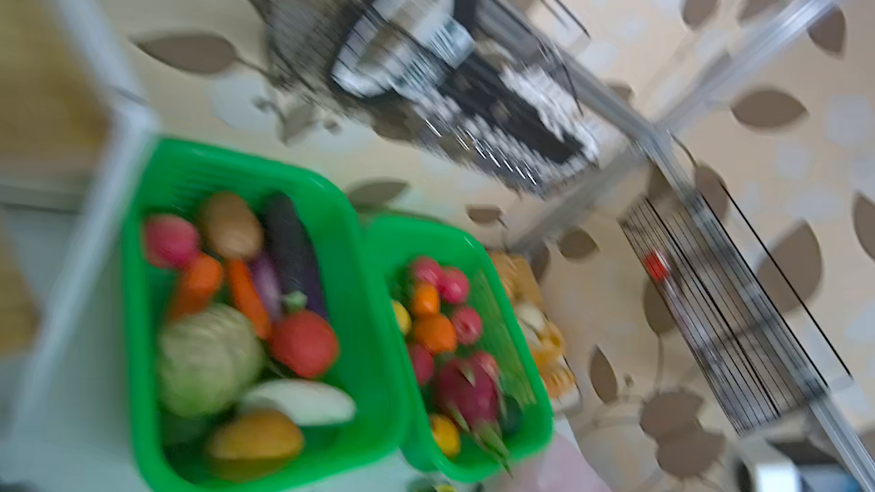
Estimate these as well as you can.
<question>What does the green plastic fruit basket located at (191, 171) measure across?
A: 134 mm
B: 268 mm</question>
<answer>B</answer>
